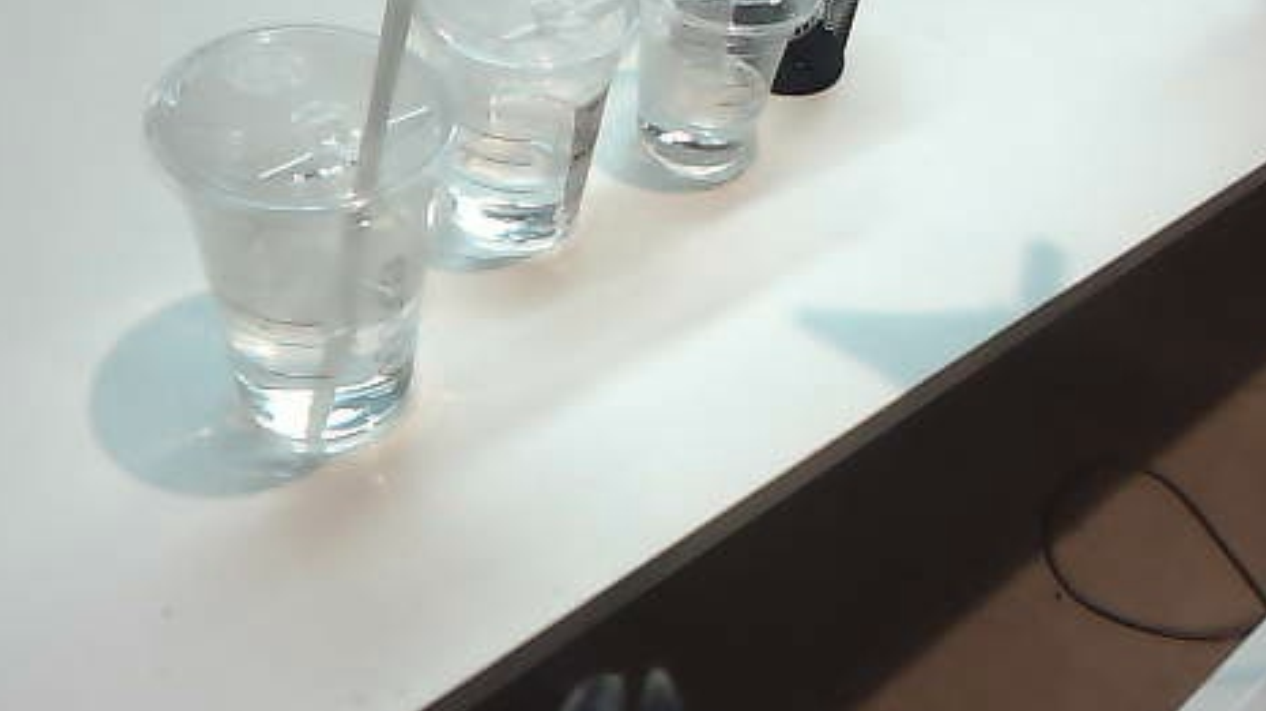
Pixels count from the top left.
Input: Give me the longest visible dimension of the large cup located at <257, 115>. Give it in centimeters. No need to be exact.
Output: 16 cm
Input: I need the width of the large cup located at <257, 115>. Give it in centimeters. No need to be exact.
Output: 8 cm
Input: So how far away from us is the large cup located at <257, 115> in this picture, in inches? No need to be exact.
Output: 16 in
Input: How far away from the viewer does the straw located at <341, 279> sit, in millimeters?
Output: 432 mm
